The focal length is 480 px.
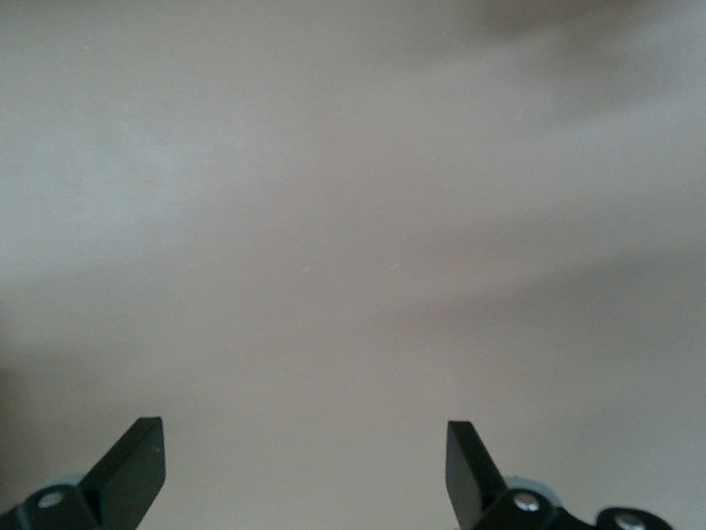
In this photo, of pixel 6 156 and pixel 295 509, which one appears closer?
pixel 6 156

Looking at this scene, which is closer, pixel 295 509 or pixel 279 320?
pixel 279 320

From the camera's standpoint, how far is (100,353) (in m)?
0.559

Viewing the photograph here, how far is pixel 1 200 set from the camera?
0.526 m

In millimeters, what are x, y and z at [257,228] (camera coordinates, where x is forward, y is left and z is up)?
(534, 107, 41)

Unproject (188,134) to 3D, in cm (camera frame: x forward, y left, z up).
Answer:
(51.6, 17.9, 14.2)

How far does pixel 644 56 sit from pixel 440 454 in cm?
49.8

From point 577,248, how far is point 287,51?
1.255 feet

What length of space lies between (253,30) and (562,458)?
1.984 feet

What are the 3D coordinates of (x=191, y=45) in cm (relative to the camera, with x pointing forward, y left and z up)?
(50.0, 17.1, 23.3)

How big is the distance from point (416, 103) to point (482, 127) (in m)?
0.075

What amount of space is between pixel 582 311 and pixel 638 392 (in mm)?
123

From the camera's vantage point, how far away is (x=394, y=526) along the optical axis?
1.975 feet

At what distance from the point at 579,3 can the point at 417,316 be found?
37.2cm

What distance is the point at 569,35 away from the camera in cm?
50.2

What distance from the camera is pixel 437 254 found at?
54.1 cm

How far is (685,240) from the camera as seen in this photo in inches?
21.26

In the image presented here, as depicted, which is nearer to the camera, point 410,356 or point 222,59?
point 222,59

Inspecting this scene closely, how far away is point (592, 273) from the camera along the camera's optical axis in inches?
21.49

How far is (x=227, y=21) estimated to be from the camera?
0.496m

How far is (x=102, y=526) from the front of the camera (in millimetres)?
114
